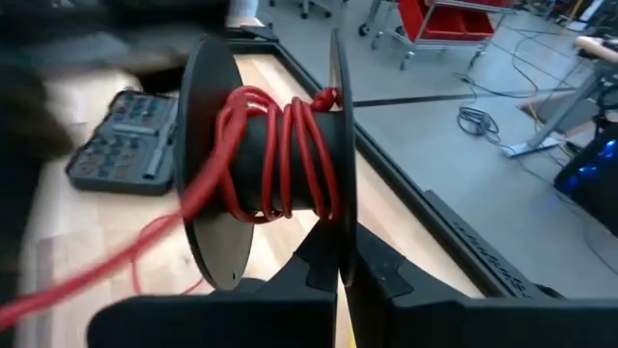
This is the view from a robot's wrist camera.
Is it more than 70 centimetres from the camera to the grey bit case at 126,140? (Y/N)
N.
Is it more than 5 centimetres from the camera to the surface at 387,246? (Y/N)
Y.
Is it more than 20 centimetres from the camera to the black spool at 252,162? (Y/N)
N.
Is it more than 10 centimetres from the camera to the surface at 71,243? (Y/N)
Y.
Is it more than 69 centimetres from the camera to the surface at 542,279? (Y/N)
Y.
